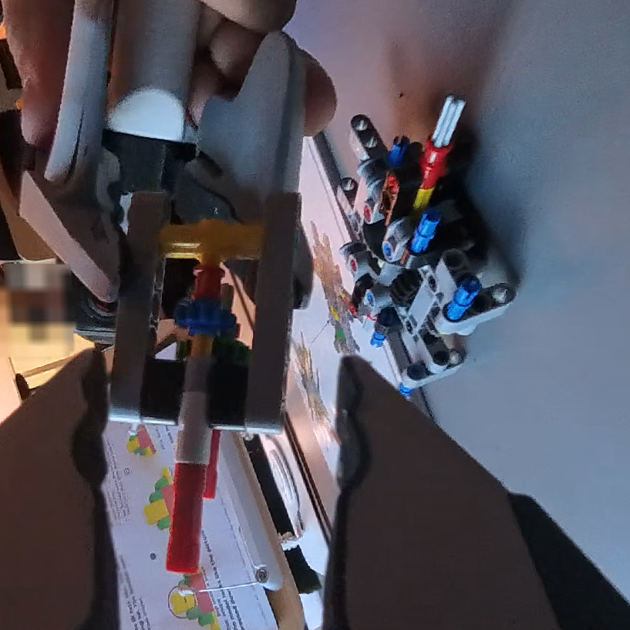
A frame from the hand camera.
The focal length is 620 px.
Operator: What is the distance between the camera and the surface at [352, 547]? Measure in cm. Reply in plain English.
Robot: From where the picture was taken, the surface at [352, 547] is about 8.0 cm away.
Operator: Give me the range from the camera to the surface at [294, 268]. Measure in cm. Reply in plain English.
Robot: The camera's distance to the surface at [294, 268] comes out to 15.1 cm.
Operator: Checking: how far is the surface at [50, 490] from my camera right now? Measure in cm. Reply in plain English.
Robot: Seen from the camera, the surface at [50, 490] lies at a depth of 8.4 cm.
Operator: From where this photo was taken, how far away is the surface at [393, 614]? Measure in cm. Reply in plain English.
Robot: The camera depth at the surface at [393, 614] is 7.1 cm.
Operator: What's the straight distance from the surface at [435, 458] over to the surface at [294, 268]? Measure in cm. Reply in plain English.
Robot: From the surface at [435, 458] to the surface at [294, 268] it is 6.5 cm.
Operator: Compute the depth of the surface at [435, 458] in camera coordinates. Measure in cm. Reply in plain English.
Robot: The depth of the surface at [435, 458] is 10.1 cm.
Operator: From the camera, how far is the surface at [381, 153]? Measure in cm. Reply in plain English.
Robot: In camera coordinates, the surface at [381, 153] has a depth of 23.1 cm.
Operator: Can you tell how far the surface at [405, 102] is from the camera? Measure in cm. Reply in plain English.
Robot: In this image, the depth of the surface at [405, 102] is roughly 23.6 cm.
